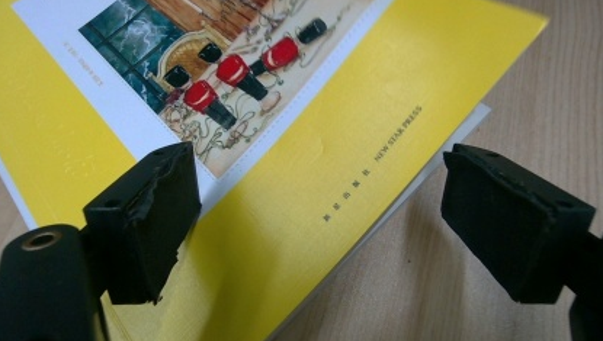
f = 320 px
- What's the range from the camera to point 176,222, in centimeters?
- That's 8 cm.
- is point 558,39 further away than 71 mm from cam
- yes
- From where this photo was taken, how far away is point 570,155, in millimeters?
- It's roughly 112 mm from the lens.
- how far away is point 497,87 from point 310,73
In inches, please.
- Close to 3 in.
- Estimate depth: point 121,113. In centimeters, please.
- Looks like 13 cm.
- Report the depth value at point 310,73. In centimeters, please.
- About 13 cm.
